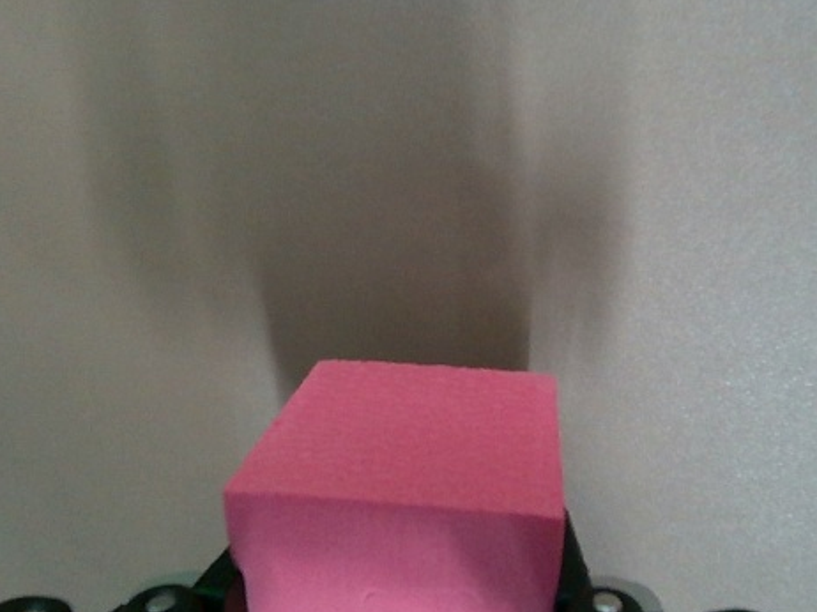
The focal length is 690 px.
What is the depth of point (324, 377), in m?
0.159
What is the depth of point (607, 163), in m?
0.174
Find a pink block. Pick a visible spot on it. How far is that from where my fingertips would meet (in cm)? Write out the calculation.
Where the fingertips would meet: at (413, 560), depth ≈ 16.4 cm
Pink block: at (398, 504), depth ≈ 11.5 cm
Ahead = object depth − fingertip depth = 11.5 − 16.4 = -4.9 cm
Right of the fingertips ≈ 0.1 cm
Down from the fingertips ≈ -2.8 cm
Distance = √(ahead² + right² + down²) = √((-4.9)² + 0.1² + (-2.8)²) = 5.6 cm
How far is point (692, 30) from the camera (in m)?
0.161
